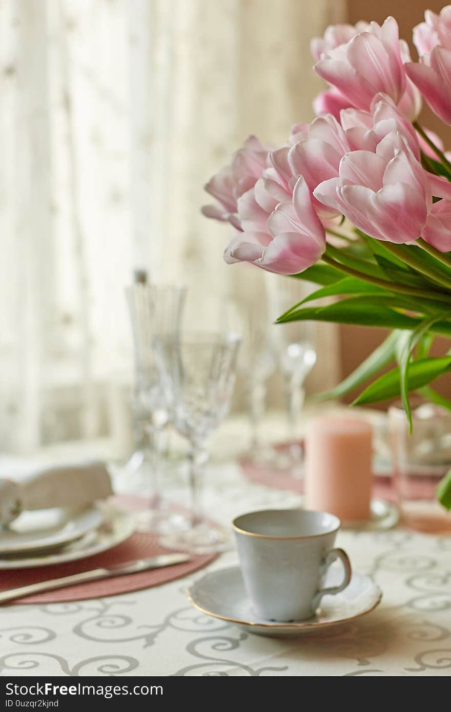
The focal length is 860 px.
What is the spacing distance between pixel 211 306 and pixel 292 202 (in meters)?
1.71

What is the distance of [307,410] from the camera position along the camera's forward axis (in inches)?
79.3

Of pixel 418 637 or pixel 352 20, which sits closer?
pixel 418 637

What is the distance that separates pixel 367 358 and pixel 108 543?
1902mm

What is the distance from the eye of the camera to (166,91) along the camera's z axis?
7.00 ft

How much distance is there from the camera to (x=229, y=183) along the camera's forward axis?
0.69m

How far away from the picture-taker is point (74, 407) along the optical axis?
2.01 meters

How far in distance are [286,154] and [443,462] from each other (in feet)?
1.84

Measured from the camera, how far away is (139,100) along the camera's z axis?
208 centimetres

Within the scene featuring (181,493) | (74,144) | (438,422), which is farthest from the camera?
(74,144)

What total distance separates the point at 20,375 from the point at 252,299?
785mm

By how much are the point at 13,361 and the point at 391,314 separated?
1296 mm

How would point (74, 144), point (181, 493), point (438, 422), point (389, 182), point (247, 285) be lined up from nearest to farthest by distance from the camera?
1. point (389, 182)
2. point (438, 422)
3. point (181, 493)
4. point (74, 144)
5. point (247, 285)

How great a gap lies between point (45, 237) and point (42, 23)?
0.46 m

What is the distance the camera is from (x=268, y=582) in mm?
696

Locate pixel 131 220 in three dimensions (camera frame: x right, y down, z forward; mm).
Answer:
(-227, -329, 2082)

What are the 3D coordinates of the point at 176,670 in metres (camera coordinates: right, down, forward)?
(-0.04, 0.23, 0.63)

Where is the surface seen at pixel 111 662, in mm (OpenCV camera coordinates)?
(-86, 231, 648)

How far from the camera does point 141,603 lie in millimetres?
779

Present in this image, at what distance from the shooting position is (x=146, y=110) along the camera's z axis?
2084 mm

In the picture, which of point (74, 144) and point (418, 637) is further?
point (74, 144)

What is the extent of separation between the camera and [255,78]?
2434 millimetres
